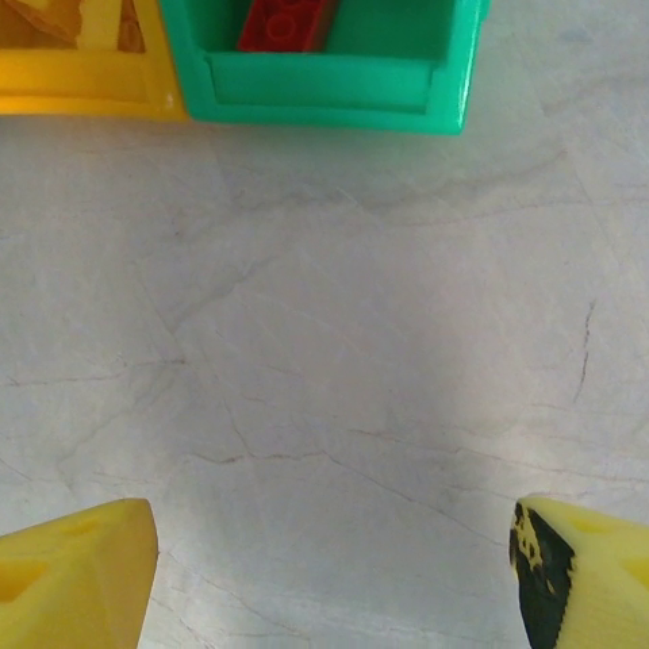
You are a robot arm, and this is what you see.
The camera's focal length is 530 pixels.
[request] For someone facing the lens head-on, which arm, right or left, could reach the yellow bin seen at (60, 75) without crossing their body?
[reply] Right.
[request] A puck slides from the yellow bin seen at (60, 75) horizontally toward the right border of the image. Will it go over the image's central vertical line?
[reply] Yes.
